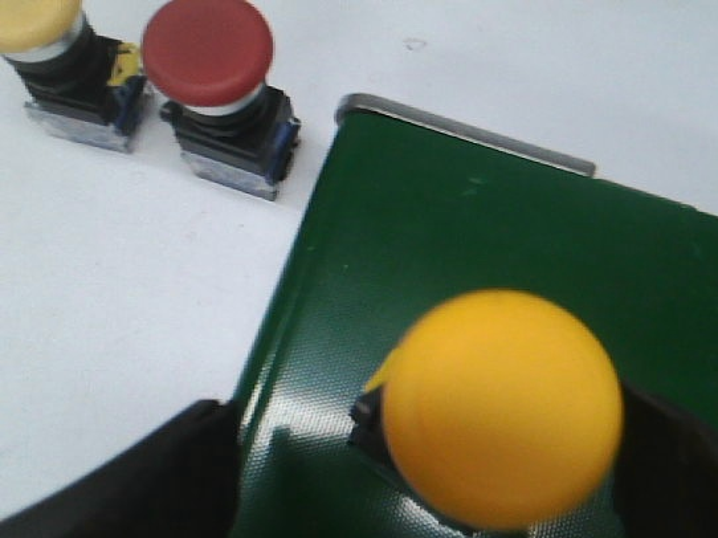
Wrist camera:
Q1. Which is further into the scene, the green belt or the yellow button?
A1. That's the green belt.

Q2. Could you tell me whether the yellow button would fit into a gap 7 centimeters wide?
A2. yes

